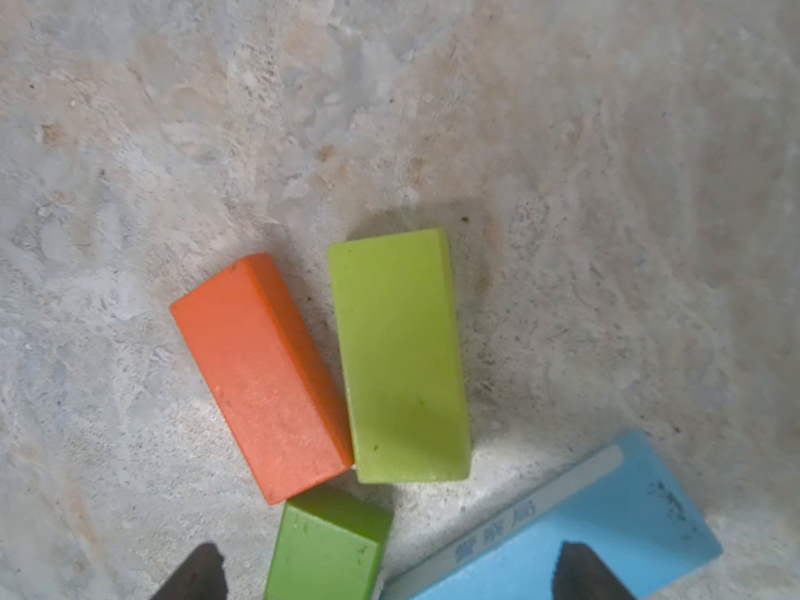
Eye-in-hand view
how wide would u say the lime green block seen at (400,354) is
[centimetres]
Maybe 3 centimetres.
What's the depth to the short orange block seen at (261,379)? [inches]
That's 5 inches.
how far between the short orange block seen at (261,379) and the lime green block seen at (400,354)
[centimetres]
It comes to 4 centimetres.
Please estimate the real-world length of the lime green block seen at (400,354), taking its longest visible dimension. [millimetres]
61 millimetres or so.
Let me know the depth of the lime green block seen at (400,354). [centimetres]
Approximately 13 centimetres.
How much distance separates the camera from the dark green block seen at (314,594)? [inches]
Looks like 6 inches.
